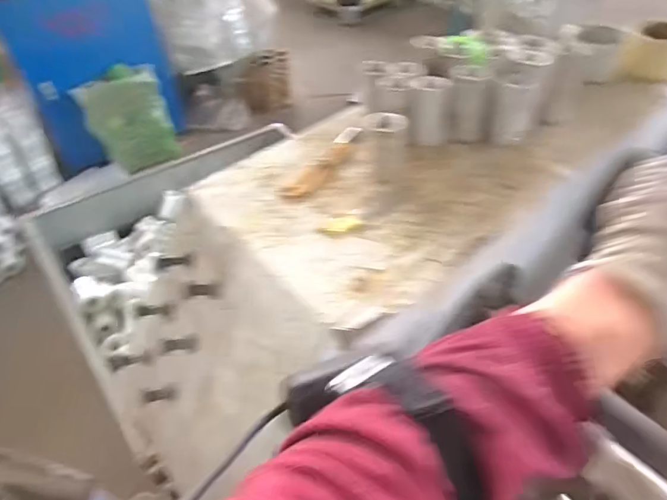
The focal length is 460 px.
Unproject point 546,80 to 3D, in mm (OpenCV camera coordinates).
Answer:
(278, -222, 607)

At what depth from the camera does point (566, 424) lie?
0.201 meters

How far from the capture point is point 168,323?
601 millimetres

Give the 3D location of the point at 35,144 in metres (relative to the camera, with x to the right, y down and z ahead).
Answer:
(-1.530, -0.546, 2.381)

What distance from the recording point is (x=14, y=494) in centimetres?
62.2

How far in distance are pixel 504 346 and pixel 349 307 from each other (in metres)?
0.237

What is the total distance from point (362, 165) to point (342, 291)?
223mm

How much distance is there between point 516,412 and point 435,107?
0.489 meters

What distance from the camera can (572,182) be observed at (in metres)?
0.574

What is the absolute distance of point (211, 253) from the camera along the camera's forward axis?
0.566m

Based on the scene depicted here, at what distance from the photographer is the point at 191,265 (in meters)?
0.583

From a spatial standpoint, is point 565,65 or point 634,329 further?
point 565,65

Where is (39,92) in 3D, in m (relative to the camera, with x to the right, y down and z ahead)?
(-1.427, -0.766, 2.247)

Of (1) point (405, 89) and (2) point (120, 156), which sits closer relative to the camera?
(1) point (405, 89)

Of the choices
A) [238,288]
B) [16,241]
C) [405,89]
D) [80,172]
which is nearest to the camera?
[238,288]

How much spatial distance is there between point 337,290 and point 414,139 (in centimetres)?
28.3

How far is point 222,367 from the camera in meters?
0.533

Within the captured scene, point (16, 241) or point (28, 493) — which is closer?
point (28, 493)

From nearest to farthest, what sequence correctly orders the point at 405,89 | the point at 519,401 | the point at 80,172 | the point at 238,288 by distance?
the point at 519,401 → the point at 238,288 → the point at 405,89 → the point at 80,172

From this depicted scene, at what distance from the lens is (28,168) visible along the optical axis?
236.8cm

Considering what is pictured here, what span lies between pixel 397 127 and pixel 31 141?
2.445 m

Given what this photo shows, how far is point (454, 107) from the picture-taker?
610 mm

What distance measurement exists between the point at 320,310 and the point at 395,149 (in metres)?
0.237
